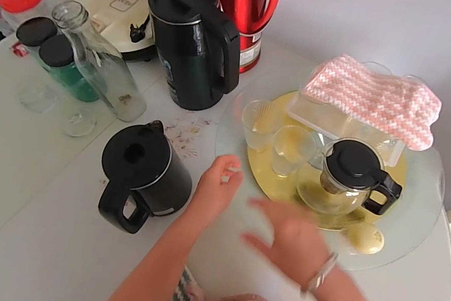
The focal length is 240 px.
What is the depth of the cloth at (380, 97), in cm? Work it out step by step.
Endpoints: (310, 78), (433, 142)
Actual size ≈ 25.2 cm
Size in the image = sqrt((433 - 310)^2 + (142 - 78)^2) = 139 px
Depth = focal length * actual size / size in the image = 240 * 25.2 / 139 = 43.5 cm
